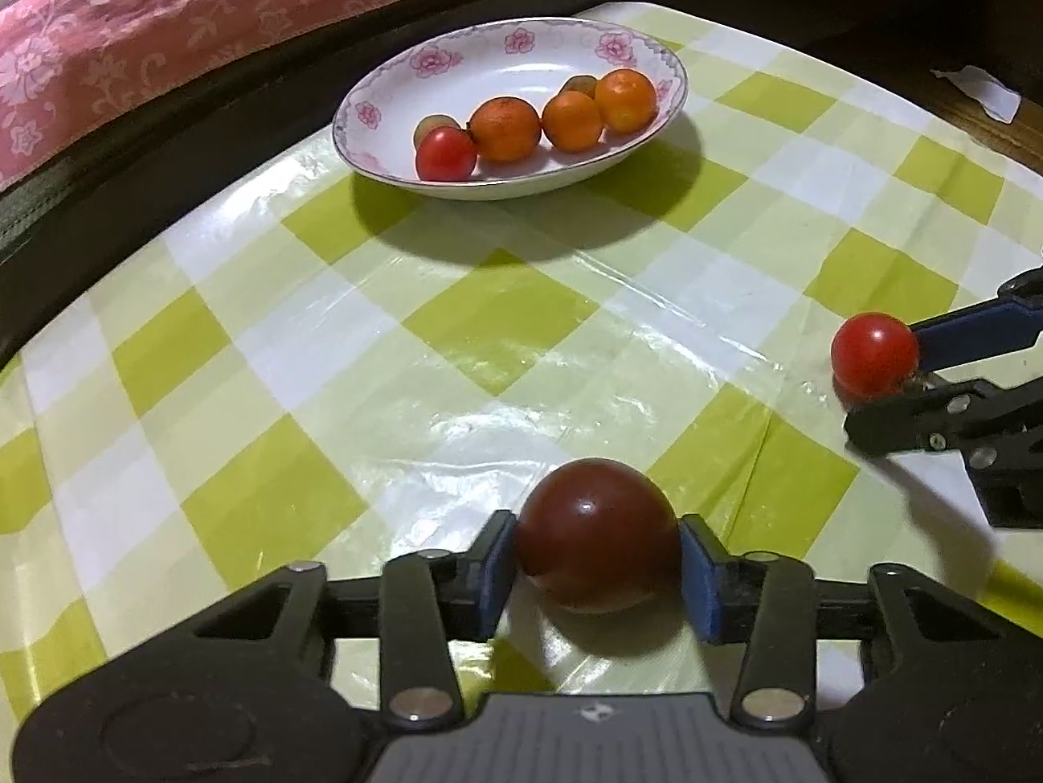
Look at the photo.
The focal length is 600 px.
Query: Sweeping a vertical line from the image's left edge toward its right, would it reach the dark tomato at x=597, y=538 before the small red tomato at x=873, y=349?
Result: yes
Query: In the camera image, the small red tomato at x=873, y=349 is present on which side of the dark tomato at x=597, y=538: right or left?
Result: right
